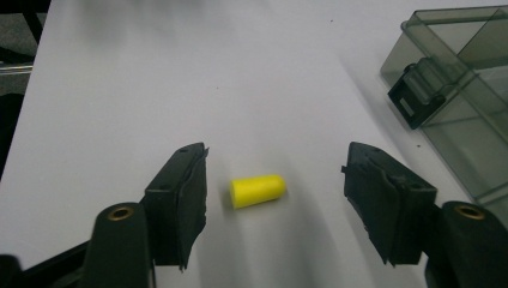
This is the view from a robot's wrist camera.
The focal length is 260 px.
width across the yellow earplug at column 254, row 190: 1.1 cm
